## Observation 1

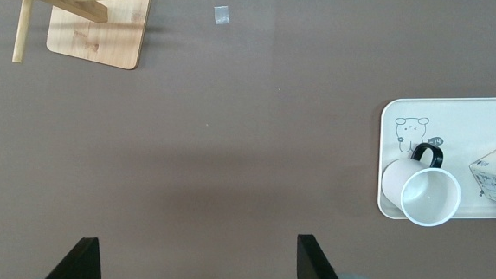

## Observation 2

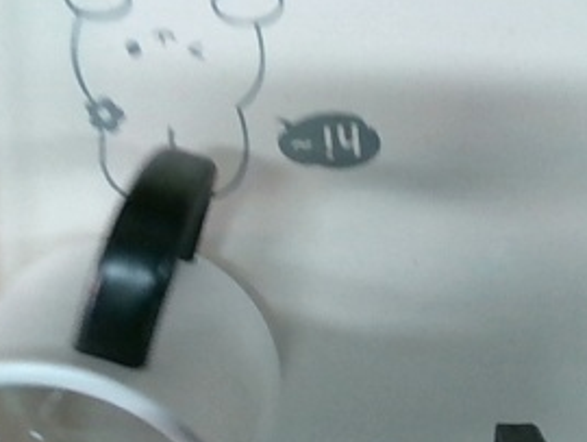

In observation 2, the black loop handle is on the left.
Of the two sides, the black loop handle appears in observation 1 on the right.
